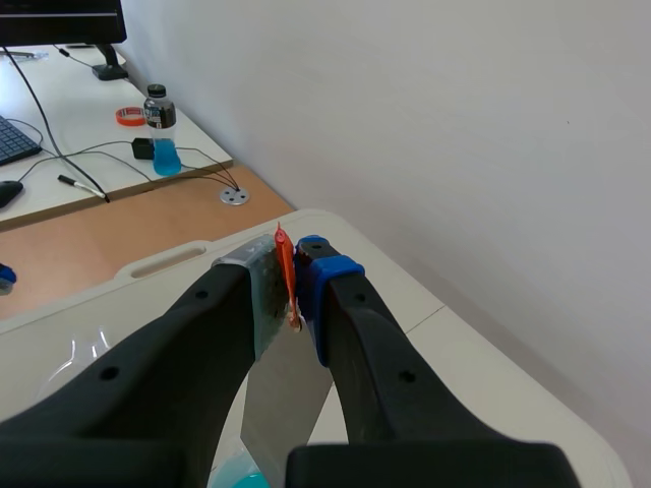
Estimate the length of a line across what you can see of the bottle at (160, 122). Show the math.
Physical span ~ 22.2 cm
Opposite edges: (157, 85), (166, 175)
Apparent span = sqrt((166 - 157)**2 + (175 - 85)**2) = 90 px
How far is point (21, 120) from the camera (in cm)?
109.0
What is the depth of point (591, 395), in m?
0.568
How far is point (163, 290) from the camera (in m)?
0.492
